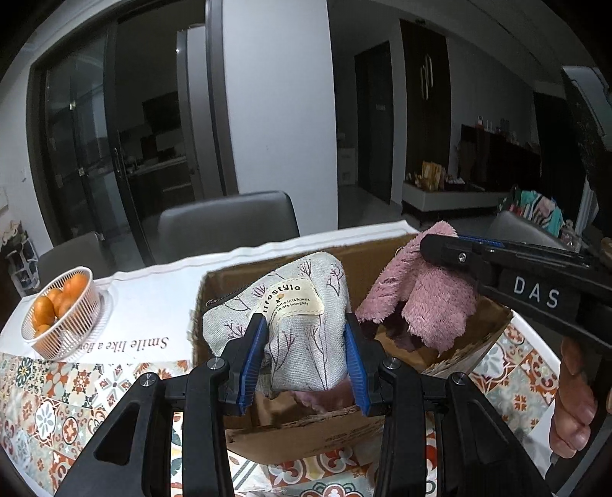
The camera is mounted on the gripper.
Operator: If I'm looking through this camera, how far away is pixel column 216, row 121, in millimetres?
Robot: 1029 millimetres
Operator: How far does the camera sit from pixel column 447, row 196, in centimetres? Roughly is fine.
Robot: 201 centimetres
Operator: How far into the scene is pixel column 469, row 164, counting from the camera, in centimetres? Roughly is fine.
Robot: 199 centimetres
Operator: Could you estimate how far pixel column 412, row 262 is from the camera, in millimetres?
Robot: 151 millimetres
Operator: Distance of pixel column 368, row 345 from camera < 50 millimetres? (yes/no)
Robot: no
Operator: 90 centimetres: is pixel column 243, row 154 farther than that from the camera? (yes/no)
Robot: yes
